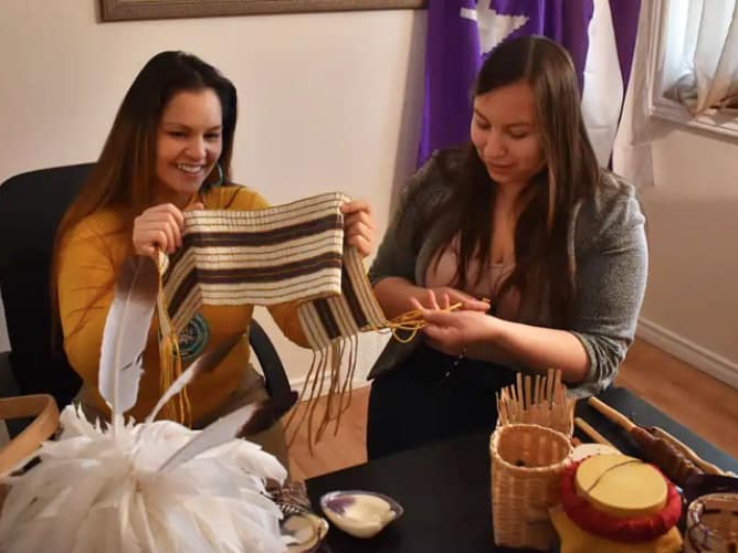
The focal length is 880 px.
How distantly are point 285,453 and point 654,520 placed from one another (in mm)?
774

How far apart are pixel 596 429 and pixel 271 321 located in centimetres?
138

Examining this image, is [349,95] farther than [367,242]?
Yes

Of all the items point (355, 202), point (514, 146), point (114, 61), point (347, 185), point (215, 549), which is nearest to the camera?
point (215, 549)

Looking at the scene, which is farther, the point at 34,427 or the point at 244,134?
the point at 244,134

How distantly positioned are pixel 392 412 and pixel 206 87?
26.8 inches

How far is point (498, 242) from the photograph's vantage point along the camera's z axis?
1606mm

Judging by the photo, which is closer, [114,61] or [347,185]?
[114,61]

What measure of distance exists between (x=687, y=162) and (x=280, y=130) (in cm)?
137

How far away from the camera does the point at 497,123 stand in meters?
1.51

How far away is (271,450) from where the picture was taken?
1519 mm

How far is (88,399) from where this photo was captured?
5.04 ft

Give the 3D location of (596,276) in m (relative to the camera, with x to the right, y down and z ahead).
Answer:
(0.40, 0.00, 1.53)

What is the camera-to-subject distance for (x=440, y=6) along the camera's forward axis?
239 centimetres

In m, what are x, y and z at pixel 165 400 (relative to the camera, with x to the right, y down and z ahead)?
(-0.21, 0.13, 0.89)

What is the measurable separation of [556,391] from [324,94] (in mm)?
1466

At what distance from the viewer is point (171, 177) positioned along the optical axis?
4.96ft

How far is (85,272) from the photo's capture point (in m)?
1.44

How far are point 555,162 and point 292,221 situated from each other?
53 cm

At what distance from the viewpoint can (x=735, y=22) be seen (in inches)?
103

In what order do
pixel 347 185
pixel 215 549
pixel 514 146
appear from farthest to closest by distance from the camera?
pixel 347 185
pixel 514 146
pixel 215 549

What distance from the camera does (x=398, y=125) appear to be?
254 cm

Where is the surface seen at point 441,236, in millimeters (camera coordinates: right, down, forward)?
(136, -75, 1652)
